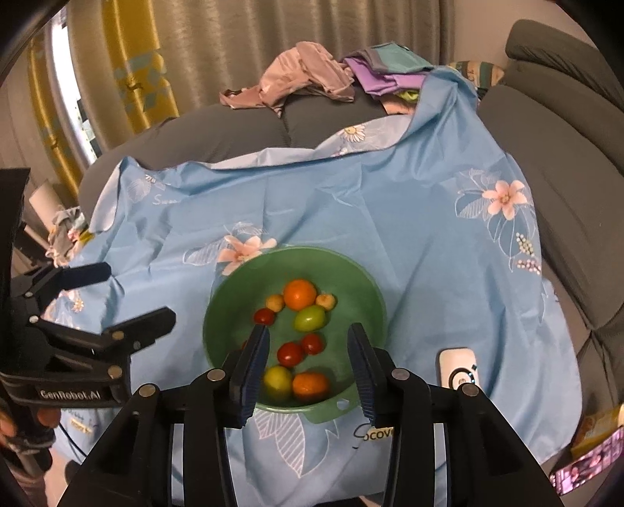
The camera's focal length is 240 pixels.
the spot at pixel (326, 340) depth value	30.4 cm.
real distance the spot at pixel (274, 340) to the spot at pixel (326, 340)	7.0 cm.
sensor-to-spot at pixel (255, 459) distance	20.7 cm.
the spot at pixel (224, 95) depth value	53.9 cm.
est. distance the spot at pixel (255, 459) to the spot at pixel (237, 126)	69.6 cm.
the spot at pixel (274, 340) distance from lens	31.1 cm.
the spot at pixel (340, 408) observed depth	18.7 cm.
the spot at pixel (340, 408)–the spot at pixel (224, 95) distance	77.5 cm.
